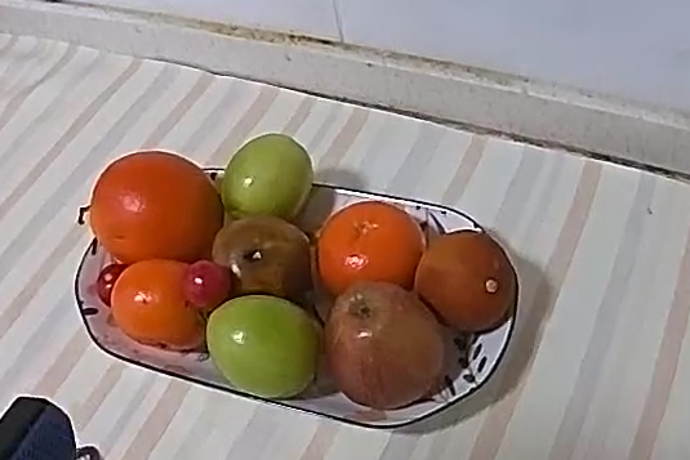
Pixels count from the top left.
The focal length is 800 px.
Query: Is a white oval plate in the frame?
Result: Yep.
